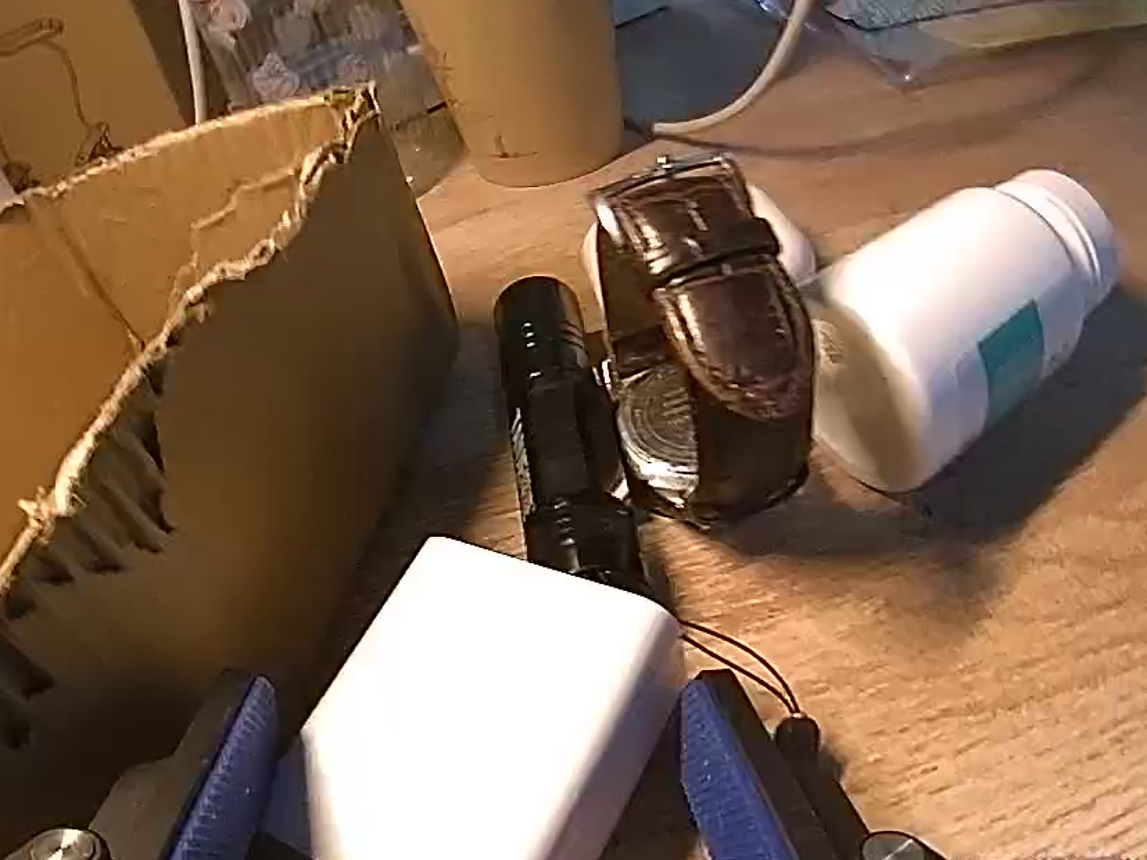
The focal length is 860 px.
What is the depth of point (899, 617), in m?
0.136
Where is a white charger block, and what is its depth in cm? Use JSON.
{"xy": [490, 748], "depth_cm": 11.3}
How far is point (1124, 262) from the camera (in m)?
0.173
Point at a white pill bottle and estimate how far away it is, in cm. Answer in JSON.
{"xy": [961, 332], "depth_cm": 12.7}
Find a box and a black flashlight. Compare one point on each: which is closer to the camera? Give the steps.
Box: at (4, 457), depth ≈ 20.4 cm
Black flashlight: at (566, 443), depth ≈ 16.4 cm
Comparison: 16.4 < 20.4
Closer: black flashlight
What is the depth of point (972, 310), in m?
0.128
